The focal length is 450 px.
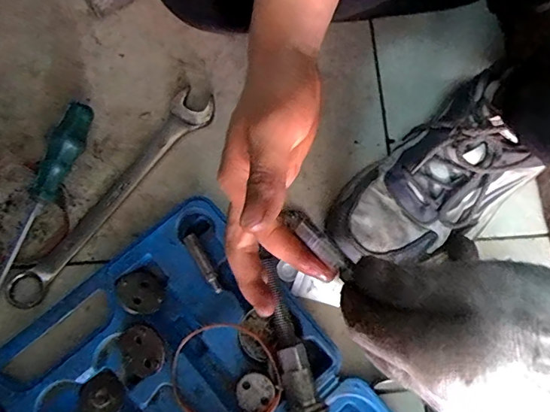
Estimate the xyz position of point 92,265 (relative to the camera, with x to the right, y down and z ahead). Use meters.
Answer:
(-0.166, 0.054, 0.399)

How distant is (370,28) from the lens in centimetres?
47.3

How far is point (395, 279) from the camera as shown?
9.34 inches

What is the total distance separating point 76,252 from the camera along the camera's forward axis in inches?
15.64

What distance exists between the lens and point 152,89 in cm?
44.4

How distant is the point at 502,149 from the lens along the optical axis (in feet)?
1.153

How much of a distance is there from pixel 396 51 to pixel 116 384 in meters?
0.416

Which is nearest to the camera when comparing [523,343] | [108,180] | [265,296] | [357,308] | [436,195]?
[523,343]

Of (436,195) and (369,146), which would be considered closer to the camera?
(436,195)

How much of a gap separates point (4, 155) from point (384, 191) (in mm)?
351

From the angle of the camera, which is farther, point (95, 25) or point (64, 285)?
point (95, 25)

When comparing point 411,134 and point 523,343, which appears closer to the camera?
point 523,343

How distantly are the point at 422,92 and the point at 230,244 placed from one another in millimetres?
286

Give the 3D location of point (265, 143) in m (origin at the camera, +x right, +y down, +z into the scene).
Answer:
(-0.005, -0.033, 0.233)

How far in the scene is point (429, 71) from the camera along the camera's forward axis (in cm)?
47.1

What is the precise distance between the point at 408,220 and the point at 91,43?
35.4 cm

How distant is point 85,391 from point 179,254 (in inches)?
5.24

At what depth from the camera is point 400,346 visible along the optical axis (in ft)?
0.708

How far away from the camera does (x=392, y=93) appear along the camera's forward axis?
1.524 ft

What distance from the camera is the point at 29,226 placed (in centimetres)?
39.1

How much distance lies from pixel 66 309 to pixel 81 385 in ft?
0.206

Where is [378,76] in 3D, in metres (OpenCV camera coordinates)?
(0.107, -0.134, 0.468)

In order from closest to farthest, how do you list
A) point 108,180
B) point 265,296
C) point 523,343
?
point 523,343 < point 265,296 < point 108,180
